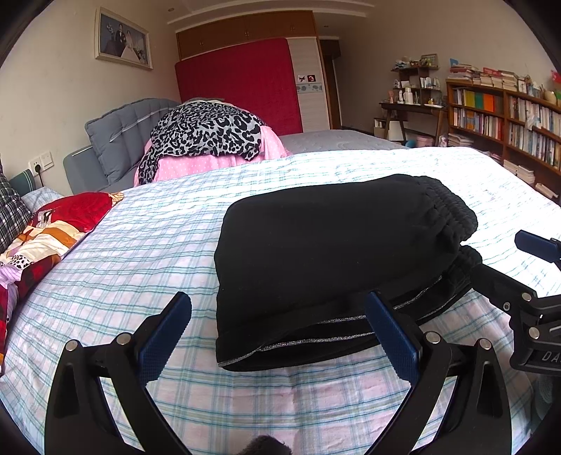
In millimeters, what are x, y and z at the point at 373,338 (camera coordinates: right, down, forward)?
(74, 84, 140)

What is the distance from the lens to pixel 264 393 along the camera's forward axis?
0.126 metres

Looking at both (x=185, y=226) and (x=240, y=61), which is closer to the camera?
(x=185, y=226)

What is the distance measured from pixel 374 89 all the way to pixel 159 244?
168.24 inches

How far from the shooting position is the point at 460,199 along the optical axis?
0.615ft

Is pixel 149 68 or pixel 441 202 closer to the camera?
pixel 441 202

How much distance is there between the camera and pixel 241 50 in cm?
244.2

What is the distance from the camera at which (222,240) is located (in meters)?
0.214

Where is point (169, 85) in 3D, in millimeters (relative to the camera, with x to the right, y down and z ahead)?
(-1571, -2113, 2310)

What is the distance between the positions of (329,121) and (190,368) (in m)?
4.059

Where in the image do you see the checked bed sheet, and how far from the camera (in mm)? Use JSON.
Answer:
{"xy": [140, 252], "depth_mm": 313}

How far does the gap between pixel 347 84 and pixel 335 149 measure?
3.883 metres

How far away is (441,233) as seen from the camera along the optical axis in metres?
0.170

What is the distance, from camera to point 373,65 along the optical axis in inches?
109.99

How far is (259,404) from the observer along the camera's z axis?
0.386 feet

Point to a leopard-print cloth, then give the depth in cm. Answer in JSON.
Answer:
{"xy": [207, 137], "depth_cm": 83.6}

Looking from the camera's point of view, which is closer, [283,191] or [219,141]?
[283,191]

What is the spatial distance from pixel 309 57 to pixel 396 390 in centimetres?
411.9

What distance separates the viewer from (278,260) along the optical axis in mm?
177
